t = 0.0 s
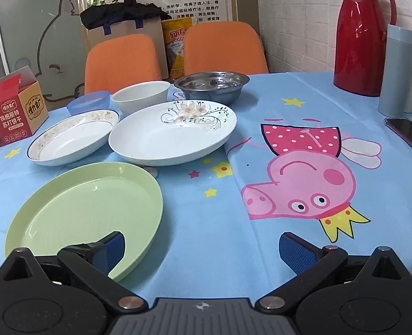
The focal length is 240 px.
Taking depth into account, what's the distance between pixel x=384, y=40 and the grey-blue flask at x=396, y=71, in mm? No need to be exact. Roughly 135 millimeters in a straight line.
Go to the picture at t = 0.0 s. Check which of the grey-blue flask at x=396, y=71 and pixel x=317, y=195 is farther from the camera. I think the grey-blue flask at x=396, y=71.
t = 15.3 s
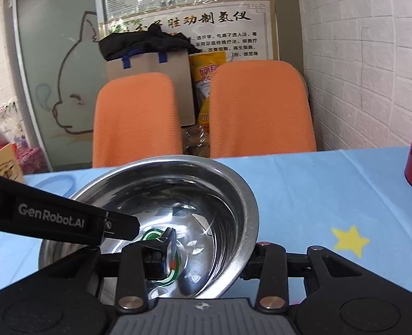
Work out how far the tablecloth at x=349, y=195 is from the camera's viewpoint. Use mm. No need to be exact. I'd say 299 millimeters.
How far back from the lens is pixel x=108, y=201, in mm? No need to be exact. 173 millimeters from the camera.
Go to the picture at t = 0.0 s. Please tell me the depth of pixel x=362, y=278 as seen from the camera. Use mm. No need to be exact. About 58 millimeters.
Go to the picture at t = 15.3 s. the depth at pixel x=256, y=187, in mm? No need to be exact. Estimated at 346 millimeters.
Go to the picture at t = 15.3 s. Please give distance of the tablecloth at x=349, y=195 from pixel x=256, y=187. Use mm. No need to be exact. It's about 140 millimeters.
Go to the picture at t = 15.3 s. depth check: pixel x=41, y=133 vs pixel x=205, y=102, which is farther My answer is pixel x=41, y=133.
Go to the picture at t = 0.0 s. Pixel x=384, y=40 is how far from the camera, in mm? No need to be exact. Around 377 millimeters.
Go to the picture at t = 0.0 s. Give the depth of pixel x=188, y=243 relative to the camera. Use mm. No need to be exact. Roughly 199 millimeters from the viewpoint.
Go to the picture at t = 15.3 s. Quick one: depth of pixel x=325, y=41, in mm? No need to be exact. Somewhere near 815 millimeters.
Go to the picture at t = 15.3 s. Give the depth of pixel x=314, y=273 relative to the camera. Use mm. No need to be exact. 70 millimeters from the camera.
